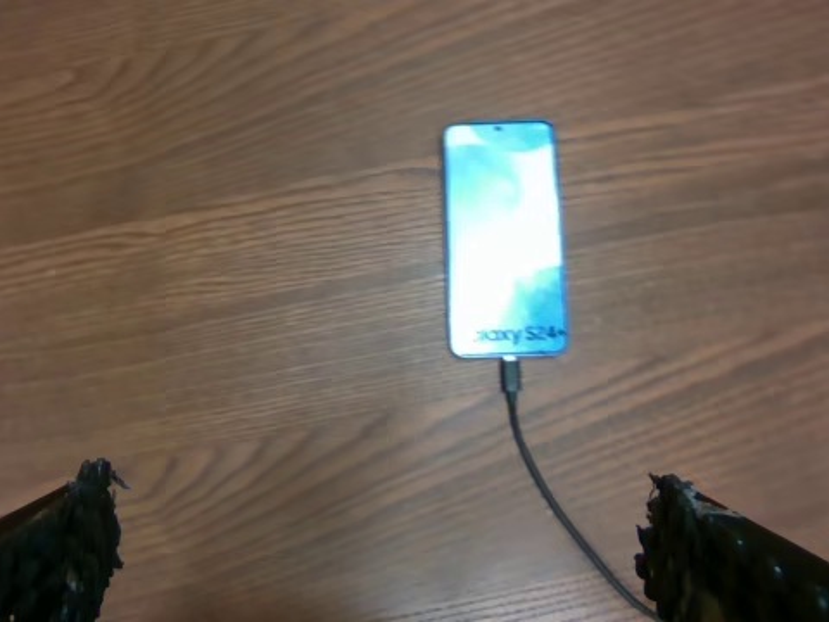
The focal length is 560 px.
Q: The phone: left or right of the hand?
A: From the hand's current position, the phone is to the right.
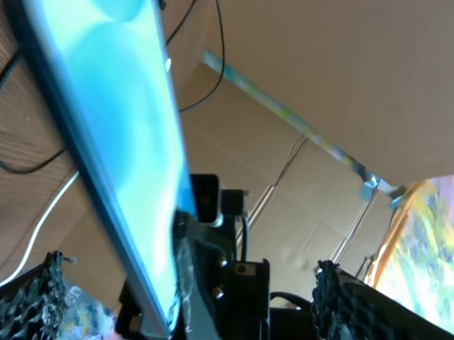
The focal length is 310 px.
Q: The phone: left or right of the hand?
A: From the hand's current position, the phone is to the left.
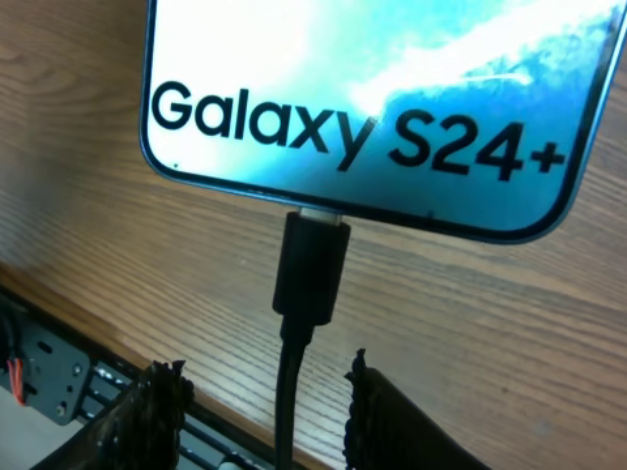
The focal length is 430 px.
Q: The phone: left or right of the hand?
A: From the hand's current position, the phone is to the right.
